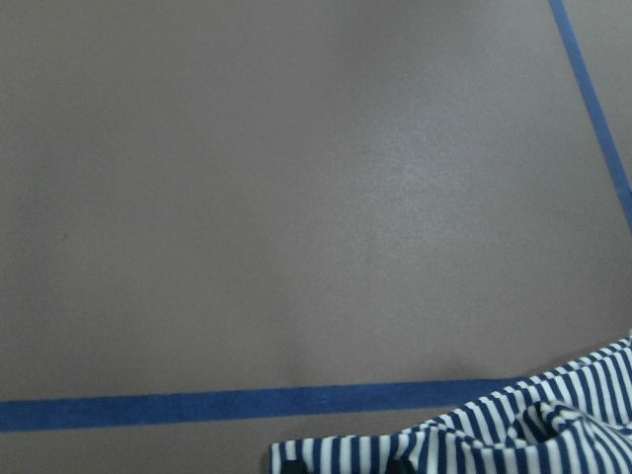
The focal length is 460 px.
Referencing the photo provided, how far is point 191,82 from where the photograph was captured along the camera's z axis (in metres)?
0.213

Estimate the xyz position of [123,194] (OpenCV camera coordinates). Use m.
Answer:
(-0.079, -0.019, 0.188)

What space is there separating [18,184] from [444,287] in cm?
17.8

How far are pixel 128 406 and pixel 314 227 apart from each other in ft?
0.317

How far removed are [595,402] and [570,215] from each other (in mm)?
85

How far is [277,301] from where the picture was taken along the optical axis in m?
0.180

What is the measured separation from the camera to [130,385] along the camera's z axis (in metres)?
0.162

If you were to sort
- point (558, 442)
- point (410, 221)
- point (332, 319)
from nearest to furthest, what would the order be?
point (558, 442)
point (332, 319)
point (410, 221)

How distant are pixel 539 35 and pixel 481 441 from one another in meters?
0.222

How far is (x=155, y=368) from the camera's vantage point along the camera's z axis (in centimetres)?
16.5

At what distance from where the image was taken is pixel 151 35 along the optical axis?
0.220 meters

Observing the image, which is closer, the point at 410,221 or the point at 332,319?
the point at 332,319

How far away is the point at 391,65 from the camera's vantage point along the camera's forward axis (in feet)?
0.770

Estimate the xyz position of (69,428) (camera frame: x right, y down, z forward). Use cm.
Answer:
(-8.3, 6.3, 15.4)

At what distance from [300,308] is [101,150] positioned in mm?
107

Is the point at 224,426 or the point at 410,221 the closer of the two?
the point at 224,426

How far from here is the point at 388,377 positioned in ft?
0.575

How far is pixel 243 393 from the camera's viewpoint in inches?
6.52

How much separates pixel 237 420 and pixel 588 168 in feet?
0.663

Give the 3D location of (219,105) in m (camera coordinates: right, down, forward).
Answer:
(-0.044, -0.062, 0.211)

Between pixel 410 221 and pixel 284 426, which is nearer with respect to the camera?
pixel 284 426

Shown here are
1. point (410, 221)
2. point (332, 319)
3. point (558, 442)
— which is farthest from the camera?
point (410, 221)

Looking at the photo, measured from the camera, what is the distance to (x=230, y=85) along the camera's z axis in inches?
8.50
